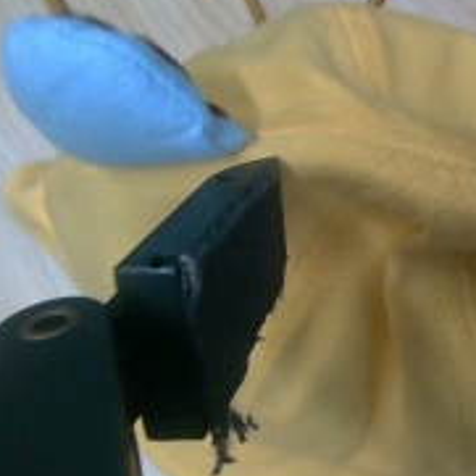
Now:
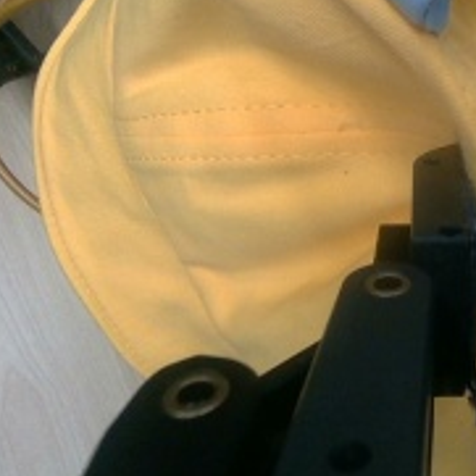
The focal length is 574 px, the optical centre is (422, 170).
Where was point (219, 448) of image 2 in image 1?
on the gripper
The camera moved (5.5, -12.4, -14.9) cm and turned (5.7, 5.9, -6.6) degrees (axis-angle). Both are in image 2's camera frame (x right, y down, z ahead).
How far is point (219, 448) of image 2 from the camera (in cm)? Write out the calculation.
Same point in image 1: it moves with the camera, so can't triangulate
Depth ≈ 5.2 cm
